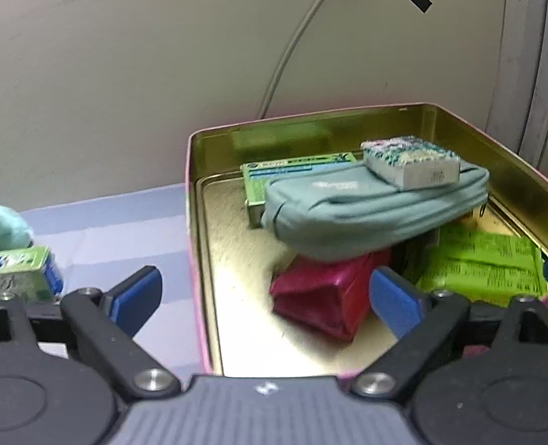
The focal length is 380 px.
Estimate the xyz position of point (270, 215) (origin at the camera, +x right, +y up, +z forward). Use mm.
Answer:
(-2, 5, 245)

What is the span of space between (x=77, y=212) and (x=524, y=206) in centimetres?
45.2

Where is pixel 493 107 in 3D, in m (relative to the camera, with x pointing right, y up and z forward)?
(0.327, 0.164, 0.480)

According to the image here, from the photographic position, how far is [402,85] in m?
0.425

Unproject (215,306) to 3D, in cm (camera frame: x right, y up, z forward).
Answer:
(-4.2, -6.1, 26.9)

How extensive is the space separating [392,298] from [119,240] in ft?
0.911

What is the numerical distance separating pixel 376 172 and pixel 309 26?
18.4 cm

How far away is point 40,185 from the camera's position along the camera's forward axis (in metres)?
0.372

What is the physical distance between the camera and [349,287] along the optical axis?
224 mm

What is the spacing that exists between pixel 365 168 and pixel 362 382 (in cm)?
25.6

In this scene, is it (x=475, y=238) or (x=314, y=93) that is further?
(x=314, y=93)

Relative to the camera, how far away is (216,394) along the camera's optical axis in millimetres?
58

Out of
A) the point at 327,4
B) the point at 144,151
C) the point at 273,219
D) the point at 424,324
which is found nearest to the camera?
the point at 424,324

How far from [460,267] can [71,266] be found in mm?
319

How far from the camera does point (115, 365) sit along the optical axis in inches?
2.67

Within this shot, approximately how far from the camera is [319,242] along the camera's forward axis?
22.6cm

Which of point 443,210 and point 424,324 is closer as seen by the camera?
point 424,324

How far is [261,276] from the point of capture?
0.290 metres

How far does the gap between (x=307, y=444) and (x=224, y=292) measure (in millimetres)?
237

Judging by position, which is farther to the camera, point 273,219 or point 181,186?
point 181,186

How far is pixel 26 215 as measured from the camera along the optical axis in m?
0.375

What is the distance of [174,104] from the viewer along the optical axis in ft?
1.206

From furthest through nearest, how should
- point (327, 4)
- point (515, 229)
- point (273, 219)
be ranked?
point (327, 4) → point (515, 229) → point (273, 219)
